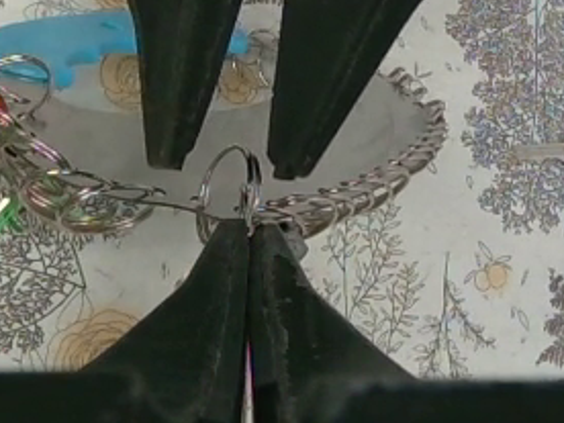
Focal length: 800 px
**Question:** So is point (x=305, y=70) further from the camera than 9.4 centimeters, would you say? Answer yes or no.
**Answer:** Yes.

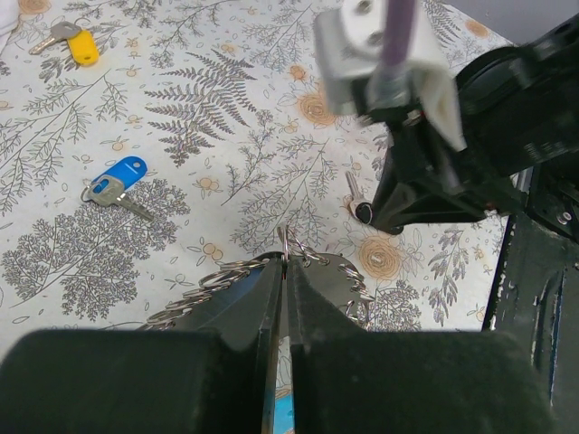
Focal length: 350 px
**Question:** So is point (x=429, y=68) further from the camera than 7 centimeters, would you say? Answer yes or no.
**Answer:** Yes.

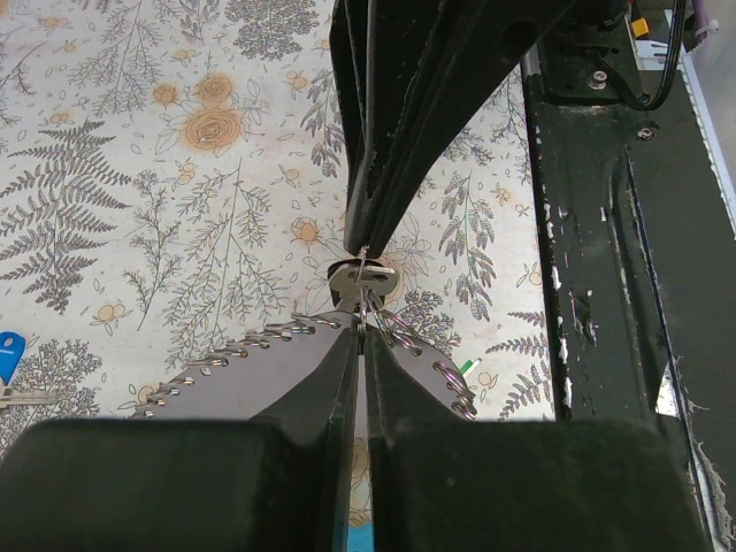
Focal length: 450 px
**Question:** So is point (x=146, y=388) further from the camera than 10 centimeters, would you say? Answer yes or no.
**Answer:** Yes.

